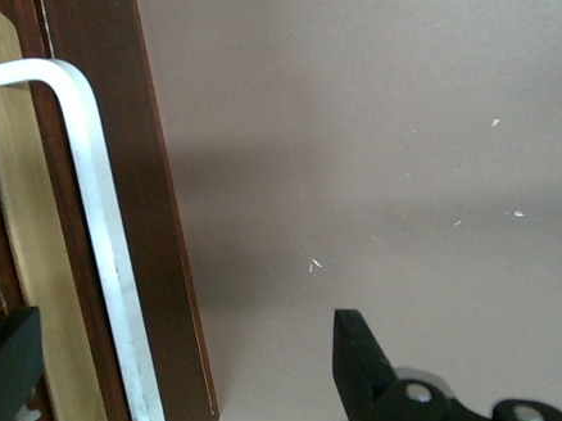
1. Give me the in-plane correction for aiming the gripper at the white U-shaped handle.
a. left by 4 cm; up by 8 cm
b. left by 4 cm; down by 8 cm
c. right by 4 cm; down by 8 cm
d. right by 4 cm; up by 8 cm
a. left by 4 cm; up by 8 cm
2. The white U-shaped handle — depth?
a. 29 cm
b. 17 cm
b. 17 cm
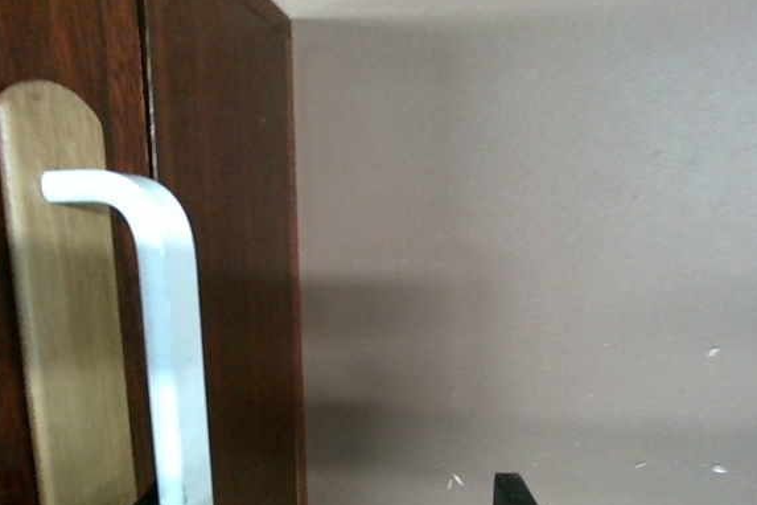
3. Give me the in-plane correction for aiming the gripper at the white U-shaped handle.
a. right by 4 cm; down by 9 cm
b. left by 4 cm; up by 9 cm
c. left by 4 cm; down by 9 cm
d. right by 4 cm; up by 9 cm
b. left by 4 cm; up by 9 cm
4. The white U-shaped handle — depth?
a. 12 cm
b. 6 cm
a. 12 cm
